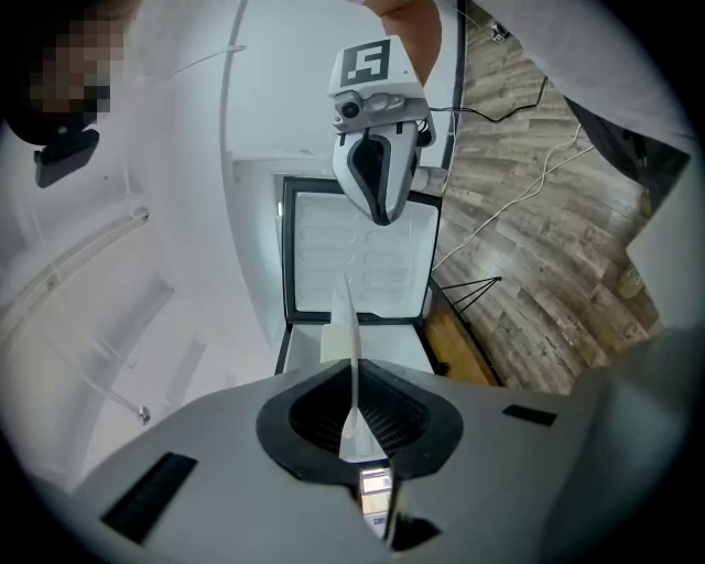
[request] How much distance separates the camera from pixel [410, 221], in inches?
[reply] 19.2in
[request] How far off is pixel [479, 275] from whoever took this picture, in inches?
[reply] 46.8in
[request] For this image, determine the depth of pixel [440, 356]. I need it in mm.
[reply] 505mm
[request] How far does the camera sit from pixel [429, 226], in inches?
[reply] 18.8in
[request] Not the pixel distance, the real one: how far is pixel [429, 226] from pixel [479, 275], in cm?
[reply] 109.3cm
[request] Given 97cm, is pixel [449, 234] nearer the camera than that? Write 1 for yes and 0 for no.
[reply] 0
